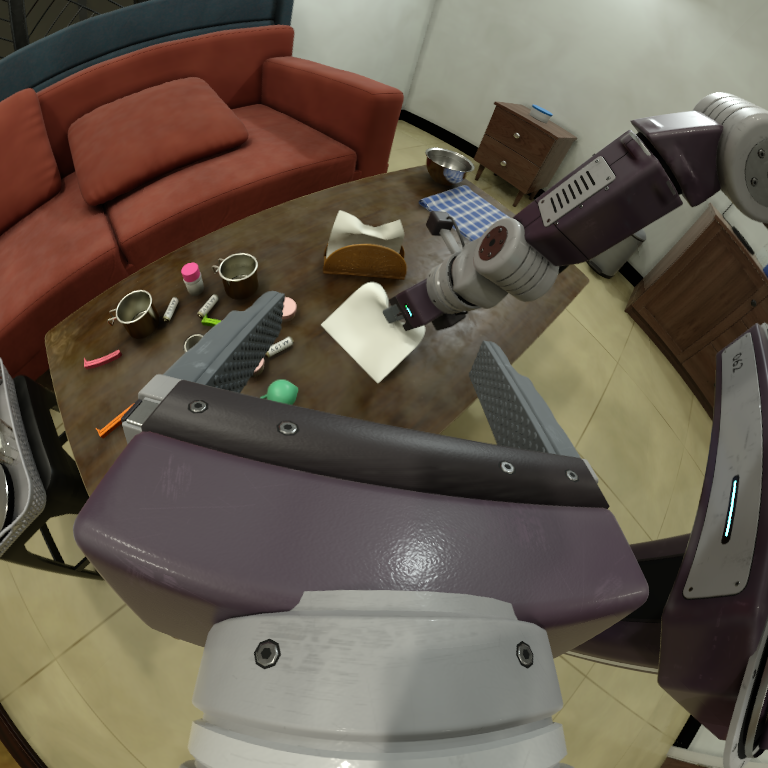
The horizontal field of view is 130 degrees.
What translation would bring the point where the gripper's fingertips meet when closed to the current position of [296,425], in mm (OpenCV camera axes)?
(-17, 35, -114)

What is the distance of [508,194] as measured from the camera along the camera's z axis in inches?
73.05

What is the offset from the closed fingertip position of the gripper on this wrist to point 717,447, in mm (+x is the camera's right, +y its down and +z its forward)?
(309, 85, 17)

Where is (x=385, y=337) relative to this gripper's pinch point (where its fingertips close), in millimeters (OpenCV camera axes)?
(4, -49, 363)

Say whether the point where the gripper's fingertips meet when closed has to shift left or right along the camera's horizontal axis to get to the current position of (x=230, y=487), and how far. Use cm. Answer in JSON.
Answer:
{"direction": "left", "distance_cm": 2.4}

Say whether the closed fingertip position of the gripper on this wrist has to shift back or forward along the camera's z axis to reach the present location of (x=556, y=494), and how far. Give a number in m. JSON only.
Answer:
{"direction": "back", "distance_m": 0.114}

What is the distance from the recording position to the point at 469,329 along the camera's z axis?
2.044 ft

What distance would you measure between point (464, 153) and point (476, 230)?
6.075 ft

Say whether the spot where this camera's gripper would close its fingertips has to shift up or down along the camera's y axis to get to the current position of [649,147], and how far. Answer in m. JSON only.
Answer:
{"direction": "up", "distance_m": 0.141}

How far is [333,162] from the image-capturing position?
93.2 cm

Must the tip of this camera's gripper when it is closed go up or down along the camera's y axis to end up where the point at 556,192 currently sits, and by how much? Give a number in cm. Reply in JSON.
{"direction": "up", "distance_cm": 13.7}

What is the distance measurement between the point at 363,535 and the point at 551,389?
1.298m

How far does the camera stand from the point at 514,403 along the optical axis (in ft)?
0.445

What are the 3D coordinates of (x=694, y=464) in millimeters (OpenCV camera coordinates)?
(1596, 414, 1193)

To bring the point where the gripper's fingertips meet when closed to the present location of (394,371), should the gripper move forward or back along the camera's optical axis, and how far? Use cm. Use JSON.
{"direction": "forward", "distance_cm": 36.5}

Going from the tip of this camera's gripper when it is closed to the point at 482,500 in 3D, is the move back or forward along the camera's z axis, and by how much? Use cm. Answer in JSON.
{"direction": "back", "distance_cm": 12.0}

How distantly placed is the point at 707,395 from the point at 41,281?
9.406ft

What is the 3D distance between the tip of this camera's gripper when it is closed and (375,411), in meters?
0.334

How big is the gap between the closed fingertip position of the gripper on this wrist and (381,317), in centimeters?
38.0

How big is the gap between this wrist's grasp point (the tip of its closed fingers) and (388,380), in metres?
0.356
